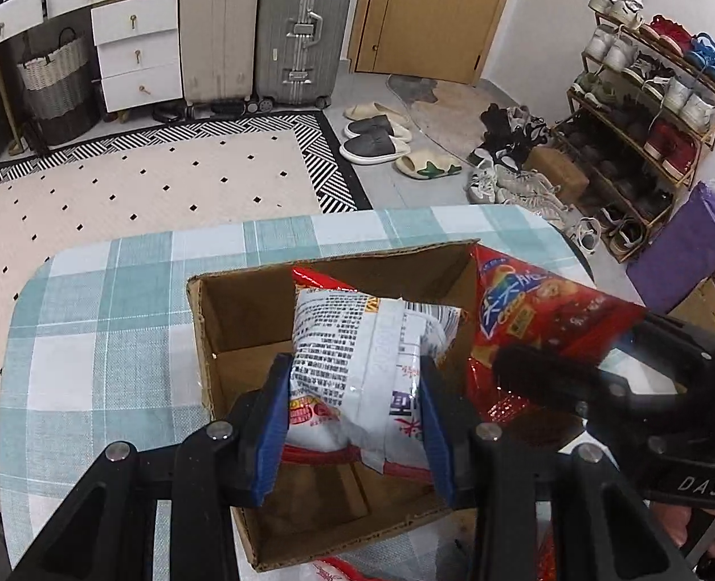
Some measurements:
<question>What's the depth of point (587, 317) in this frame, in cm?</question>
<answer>11.9 centimetres</answer>
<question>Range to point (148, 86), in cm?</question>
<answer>111.2 centimetres</answer>
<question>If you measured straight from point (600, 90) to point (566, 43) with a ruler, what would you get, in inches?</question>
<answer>24.3 inches</answer>
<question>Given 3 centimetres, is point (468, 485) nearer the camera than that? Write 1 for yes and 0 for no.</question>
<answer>0</answer>
